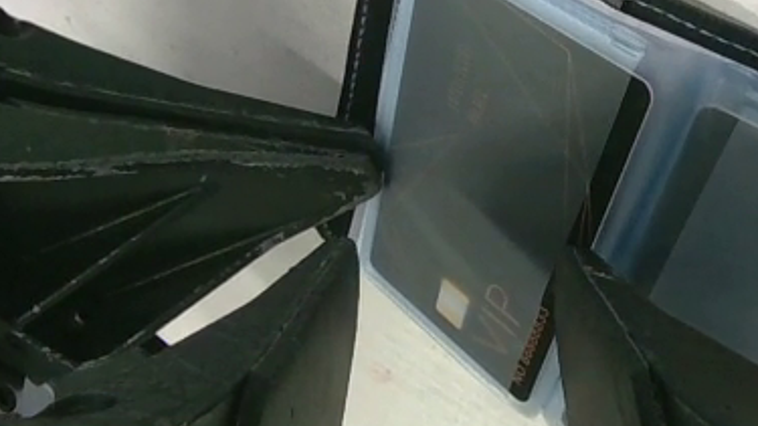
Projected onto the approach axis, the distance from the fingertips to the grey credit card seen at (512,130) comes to 2.3 centimetres.
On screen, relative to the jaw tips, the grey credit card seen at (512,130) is higher.
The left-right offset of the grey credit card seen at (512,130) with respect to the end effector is 1.1 centimetres right.
